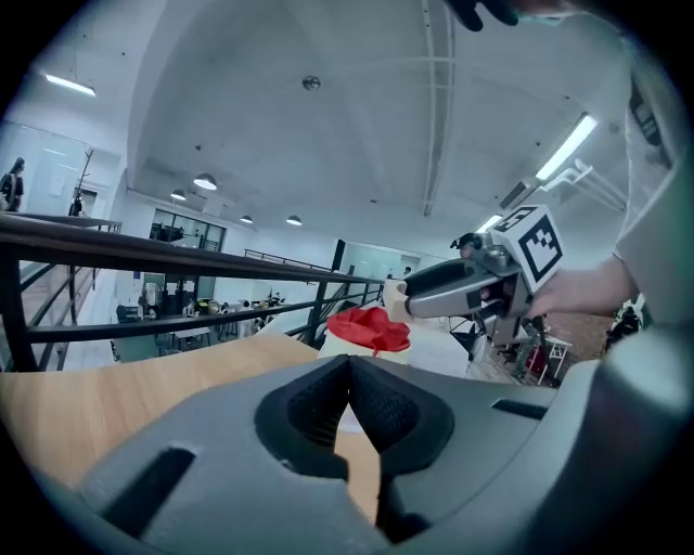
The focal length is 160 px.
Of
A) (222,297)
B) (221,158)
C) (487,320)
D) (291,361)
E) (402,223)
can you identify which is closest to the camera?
(487,320)

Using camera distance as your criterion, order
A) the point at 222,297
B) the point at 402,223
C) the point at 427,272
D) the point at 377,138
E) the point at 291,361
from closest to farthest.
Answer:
the point at 427,272 → the point at 291,361 → the point at 377,138 → the point at 402,223 → the point at 222,297

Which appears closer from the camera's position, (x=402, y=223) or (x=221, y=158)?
(x=221, y=158)

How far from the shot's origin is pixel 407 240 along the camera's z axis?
504.8 centimetres

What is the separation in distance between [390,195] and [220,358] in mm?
4916

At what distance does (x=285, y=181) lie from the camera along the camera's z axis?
434.9 cm

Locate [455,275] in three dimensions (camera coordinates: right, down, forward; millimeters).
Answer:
(152, 3, 205)

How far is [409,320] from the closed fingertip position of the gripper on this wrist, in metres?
0.09

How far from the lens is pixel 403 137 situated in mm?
2280

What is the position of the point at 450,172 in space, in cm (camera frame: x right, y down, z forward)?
(213.8, -209.7, 274.1)

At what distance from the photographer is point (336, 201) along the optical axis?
510.2 cm

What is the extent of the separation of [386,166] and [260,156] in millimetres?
3034

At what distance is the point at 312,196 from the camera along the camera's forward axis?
16.626ft

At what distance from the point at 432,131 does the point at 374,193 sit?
2.57 metres

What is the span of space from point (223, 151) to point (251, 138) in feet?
3.40

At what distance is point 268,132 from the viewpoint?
2494 millimetres

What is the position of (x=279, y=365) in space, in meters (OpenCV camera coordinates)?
(-0.193, 0.262, 0.412)

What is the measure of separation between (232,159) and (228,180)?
4.478ft

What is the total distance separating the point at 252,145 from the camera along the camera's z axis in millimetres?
2839

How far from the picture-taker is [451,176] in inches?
110.79

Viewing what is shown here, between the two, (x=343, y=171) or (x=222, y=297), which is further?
(x=222, y=297)

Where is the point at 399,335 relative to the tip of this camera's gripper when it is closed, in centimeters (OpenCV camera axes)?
(8.2, 5.3, 15.6)

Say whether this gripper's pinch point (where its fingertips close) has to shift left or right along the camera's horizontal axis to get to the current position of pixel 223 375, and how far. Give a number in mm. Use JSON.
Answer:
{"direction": "left", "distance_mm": 298}

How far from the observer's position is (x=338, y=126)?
7.546 ft

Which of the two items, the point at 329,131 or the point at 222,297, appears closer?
the point at 329,131

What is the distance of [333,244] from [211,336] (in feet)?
16.74

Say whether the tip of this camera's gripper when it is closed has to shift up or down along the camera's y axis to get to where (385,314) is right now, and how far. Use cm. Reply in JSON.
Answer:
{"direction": "down", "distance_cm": 4.2}
